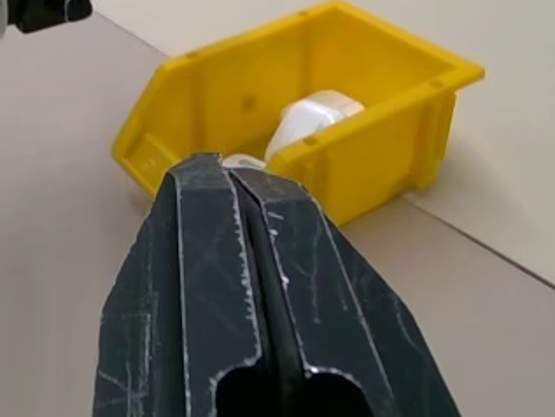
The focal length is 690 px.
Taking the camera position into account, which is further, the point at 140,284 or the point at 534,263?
the point at 534,263

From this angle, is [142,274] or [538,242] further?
[538,242]

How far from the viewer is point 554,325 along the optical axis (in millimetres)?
351

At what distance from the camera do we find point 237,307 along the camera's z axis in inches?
2.50

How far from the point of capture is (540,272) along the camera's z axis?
1.233ft

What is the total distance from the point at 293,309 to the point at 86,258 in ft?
1.044

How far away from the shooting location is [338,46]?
44.5 centimetres

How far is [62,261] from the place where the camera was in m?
0.363

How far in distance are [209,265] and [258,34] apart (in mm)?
367

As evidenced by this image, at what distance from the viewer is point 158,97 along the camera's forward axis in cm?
38.5

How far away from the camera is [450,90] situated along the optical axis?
37.7 cm

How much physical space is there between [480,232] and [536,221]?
1.34 inches

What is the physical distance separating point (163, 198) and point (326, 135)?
0.266 m

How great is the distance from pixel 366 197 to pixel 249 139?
0.308ft

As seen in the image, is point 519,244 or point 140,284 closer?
point 140,284

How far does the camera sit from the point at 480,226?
0.397 meters

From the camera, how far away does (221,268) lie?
0.067 metres

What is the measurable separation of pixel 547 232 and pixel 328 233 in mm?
351

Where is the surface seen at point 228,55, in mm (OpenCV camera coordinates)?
(-29, -91, 404)

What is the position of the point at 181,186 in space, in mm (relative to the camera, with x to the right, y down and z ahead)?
(-11, -2, 77)

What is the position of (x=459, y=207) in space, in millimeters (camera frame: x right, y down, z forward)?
(101, -1, 408)
